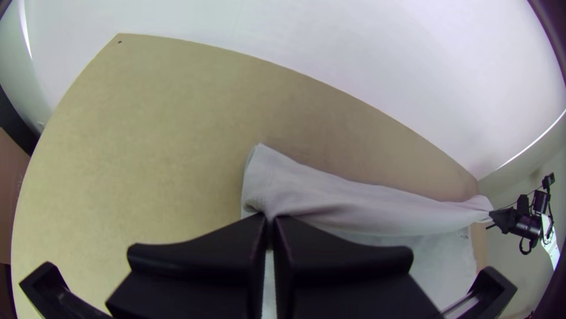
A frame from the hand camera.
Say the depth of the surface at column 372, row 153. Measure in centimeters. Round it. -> Around 28 centimeters
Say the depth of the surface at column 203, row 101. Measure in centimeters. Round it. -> Around 21 centimeters
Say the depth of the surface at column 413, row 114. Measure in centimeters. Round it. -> Around 35 centimeters
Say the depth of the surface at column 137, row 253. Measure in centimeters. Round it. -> Around 4 centimeters
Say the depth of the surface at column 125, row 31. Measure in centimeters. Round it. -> Around 22 centimeters
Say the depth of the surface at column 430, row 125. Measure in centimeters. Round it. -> Around 36 centimeters
